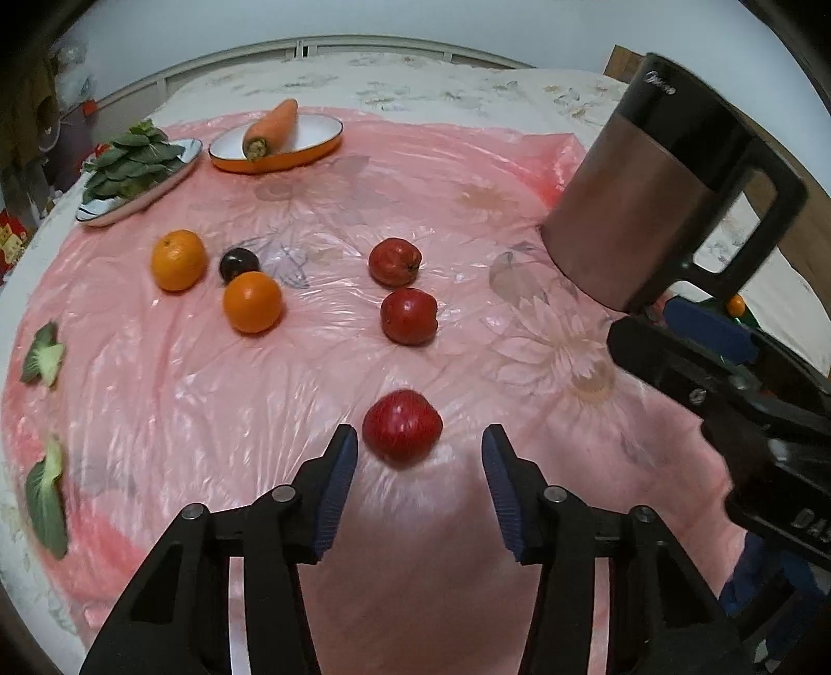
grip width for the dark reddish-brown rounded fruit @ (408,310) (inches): 1.2
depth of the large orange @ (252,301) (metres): 0.161
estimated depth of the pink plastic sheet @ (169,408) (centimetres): 13.5
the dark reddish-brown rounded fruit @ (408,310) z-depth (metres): 0.175
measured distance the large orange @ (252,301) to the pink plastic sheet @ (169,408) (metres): 0.079
